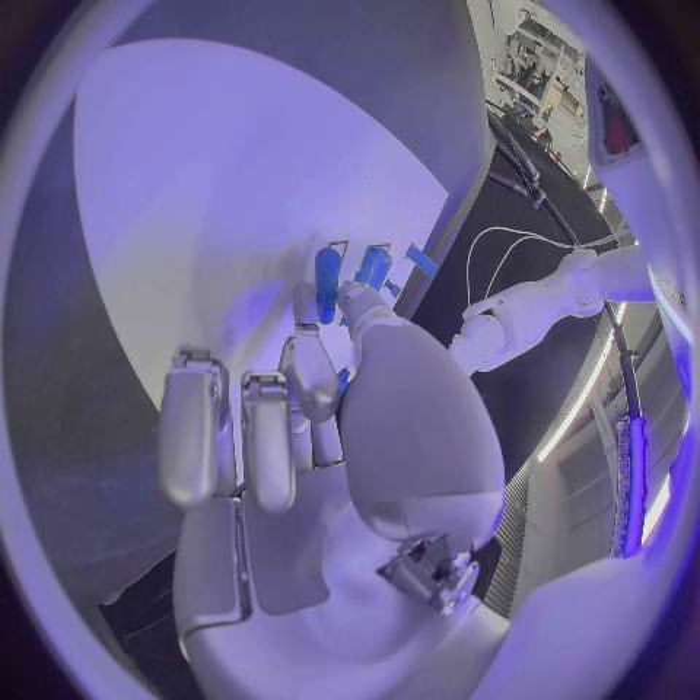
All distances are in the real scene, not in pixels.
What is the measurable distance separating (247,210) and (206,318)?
0.05 metres

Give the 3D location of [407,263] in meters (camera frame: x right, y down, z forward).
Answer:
(0.098, -0.105, 0.280)

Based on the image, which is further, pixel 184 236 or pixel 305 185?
pixel 305 185

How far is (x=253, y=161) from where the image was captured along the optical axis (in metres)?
0.06

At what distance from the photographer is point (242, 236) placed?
7.9cm

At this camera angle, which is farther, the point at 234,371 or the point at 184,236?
the point at 234,371

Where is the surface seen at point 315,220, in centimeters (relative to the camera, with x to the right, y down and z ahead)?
(-1.6, -6.2, 10.8)

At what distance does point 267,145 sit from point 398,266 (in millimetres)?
223

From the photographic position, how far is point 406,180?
0.15m

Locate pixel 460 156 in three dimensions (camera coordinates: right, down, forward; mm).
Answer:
(177, -233, 211)

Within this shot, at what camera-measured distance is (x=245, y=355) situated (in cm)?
12.8

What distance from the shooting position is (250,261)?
0.296 feet

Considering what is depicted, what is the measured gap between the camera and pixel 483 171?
37.4 cm

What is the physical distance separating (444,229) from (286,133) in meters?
0.41

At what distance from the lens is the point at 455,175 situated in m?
0.24

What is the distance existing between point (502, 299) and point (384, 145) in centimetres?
34.7

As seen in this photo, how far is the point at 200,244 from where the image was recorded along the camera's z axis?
0.06 metres

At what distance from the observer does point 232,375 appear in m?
0.13

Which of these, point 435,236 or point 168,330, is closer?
point 168,330

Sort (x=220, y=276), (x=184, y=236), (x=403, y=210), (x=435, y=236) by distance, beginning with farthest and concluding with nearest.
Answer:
(x=435, y=236) → (x=403, y=210) → (x=220, y=276) → (x=184, y=236)

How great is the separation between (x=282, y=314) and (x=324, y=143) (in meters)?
0.09

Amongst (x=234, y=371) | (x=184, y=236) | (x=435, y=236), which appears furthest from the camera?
(x=435, y=236)

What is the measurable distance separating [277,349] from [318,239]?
0.08m
